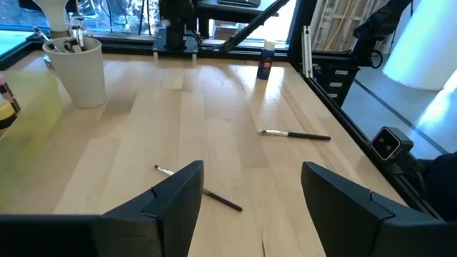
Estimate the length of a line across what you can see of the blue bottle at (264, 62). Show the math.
Real size ≈ 9.3 cm
Endpoints: (262, 78), (269, 41)
Size in pixels = sqrt((269 - 262)^2 + (78 - 41)^2) = 38 px
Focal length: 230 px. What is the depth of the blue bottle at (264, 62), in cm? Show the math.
Depth = focal length * real size / size in pixels = 230 * 9.3 / 38 = 56.3 cm
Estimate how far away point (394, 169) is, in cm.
37.3
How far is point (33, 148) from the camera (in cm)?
31.7
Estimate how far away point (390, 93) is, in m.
2.653
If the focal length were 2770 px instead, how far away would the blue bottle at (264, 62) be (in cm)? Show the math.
Depth = focal length * real size / size in pixels = 2770 * 9.3 / 38 = 677.9 cm
